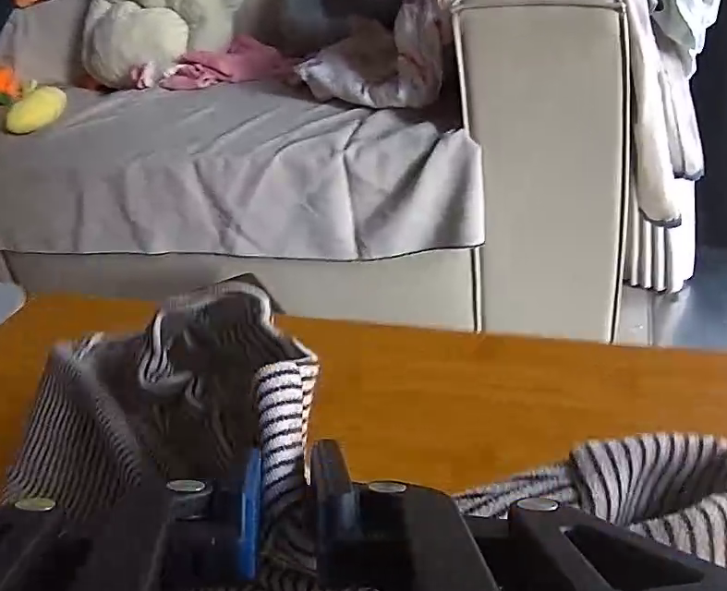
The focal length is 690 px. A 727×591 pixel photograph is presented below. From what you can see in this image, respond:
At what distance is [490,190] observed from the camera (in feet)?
3.319

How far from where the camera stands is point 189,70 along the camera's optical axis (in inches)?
58.87

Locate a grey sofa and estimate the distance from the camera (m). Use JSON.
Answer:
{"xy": [236, 174], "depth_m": 1.124}

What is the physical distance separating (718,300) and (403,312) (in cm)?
71.6

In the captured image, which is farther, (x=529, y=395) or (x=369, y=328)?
(x=369, y=328)

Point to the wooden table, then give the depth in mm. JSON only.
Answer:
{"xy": [550, 396], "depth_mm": 363}

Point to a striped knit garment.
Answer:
[219,396]

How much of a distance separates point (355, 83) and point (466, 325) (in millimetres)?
451

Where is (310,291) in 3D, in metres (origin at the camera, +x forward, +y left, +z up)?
(1.199, 0.091, 0.007)

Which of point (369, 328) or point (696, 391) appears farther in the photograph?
point (369, 328)

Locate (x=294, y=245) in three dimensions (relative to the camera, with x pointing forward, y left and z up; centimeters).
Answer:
(115.2, 11.6, 8.5)

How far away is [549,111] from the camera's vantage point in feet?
3.037

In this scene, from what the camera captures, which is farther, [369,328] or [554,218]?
[554,218]

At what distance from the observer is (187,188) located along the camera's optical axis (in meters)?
1.173

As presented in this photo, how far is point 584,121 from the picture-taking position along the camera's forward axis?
918mm

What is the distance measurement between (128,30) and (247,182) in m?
0.788

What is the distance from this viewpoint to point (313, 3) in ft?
4.858

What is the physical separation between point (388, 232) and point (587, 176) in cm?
31.9

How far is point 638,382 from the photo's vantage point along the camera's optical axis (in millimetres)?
360

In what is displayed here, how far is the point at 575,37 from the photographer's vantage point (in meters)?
0.864
